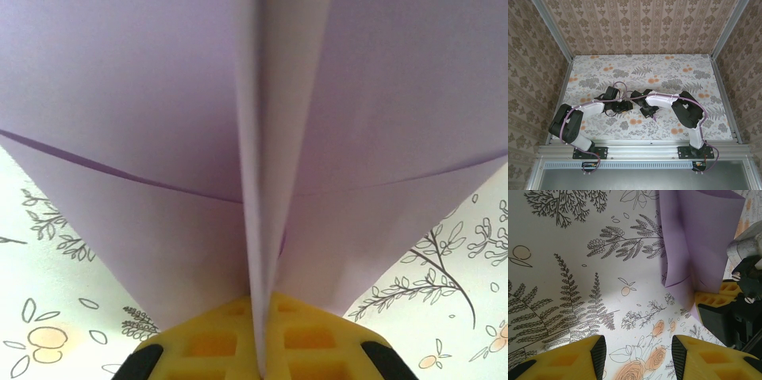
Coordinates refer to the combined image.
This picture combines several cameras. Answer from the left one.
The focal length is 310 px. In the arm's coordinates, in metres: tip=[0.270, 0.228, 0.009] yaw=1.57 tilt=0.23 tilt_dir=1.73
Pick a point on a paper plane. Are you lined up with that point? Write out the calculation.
Paper plane: at (159, 119)
Going straight down, the gripper lands at: (260, 307)
Offset right in the image ≈ -0.021 m
Offset up in the image ≈ 0.058 m
Image right, in the arm's axes = (cos(yaw), sin(yaw)) = (cos(1.57), sin(1.57)) = (0.001, 1.000)
Image up, in the arm's axes = (-sin(yaw), cos(yaw)) = (-1.000, 0.001)
Move = offset right * image right + offset up * image up = -0.021 * (0.001, 1.000) + 0.058 * (-1.000, 0.001) = (-0.058, -0.021) m
Target = tip + move = (0.270, 0.228) + (-0.058, -0.021) = (0.212, 0.207) m
Length of the move = sqrt((-0.058)^2 + (-0.021)^2) = 0.062 m
Lined up (within 0.02 m)? 0.062 >= 0.02, so no
